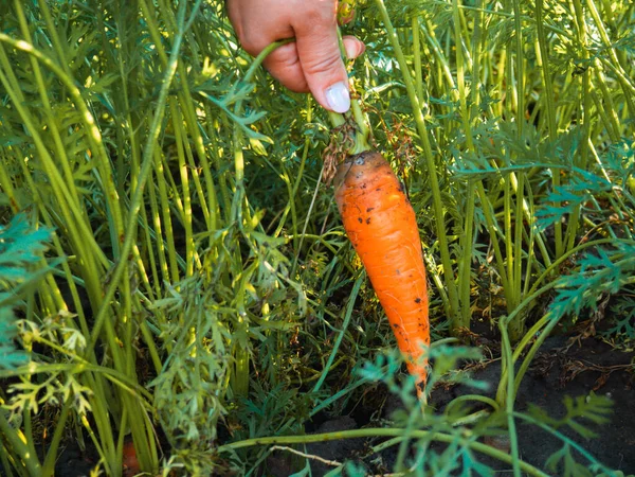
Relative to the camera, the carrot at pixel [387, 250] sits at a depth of 75 cm.
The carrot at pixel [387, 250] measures 4 cm across.
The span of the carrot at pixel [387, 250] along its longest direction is 16 cm.
